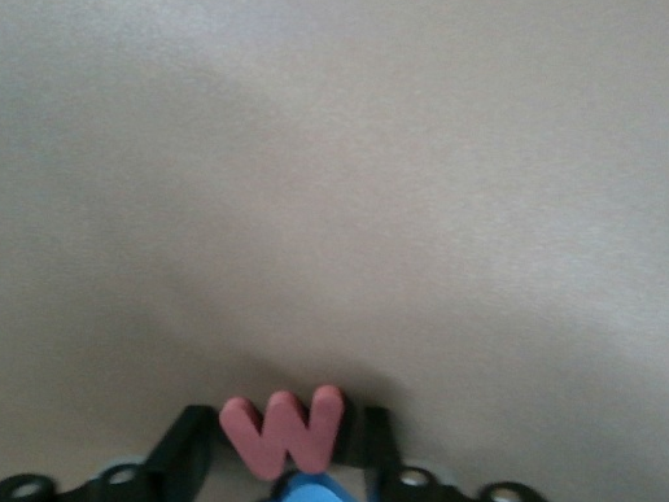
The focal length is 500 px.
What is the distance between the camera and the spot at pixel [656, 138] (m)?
0.144m
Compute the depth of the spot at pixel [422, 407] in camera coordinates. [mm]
153mm
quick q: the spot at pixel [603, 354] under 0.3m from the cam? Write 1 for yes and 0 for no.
1
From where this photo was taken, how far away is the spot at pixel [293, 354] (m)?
0.149m
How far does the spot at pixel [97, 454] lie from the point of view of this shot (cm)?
15.1cm
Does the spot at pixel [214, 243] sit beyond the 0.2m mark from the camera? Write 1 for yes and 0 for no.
0
